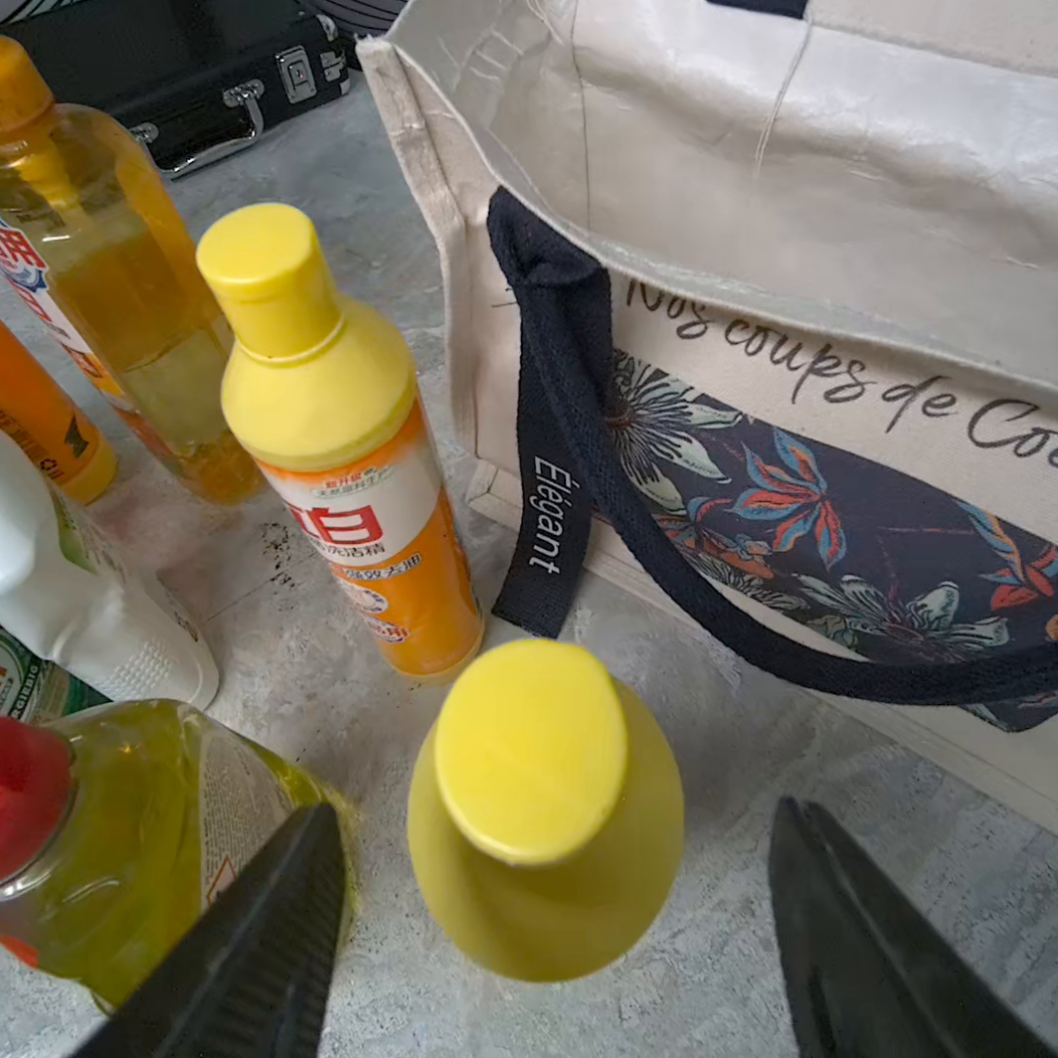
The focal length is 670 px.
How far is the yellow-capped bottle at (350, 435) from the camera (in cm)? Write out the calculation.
Real size ~ 4.9 cm
Edge pixels: (273, 487), (417, 391)
Size in pixels = sqrt((417 - 273)**2 + (487 - 391)**2) = 173 px
Depth = focal length * real size / size in pixels = 670 * 4.9 / 173 = 19.0 cm
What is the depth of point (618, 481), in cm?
23.9
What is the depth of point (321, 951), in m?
0.09
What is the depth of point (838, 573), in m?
0.26
